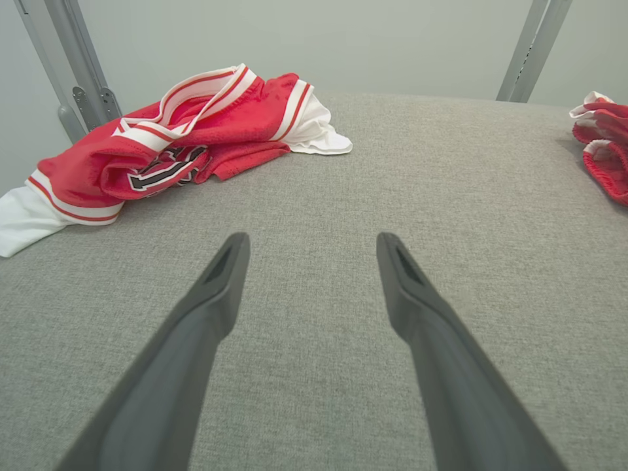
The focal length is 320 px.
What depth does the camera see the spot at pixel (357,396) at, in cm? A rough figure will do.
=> It's roughly 17 cm from the lens.
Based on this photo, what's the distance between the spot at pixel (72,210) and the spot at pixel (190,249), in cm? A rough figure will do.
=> That's roughly 9 cm.
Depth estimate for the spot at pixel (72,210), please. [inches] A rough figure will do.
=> I'd estimate 9 in.
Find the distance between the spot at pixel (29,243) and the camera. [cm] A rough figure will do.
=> It's about 24 cm away.
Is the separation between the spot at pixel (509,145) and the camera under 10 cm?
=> No.
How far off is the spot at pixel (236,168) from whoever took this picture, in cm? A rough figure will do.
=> I'd say 28 cm.
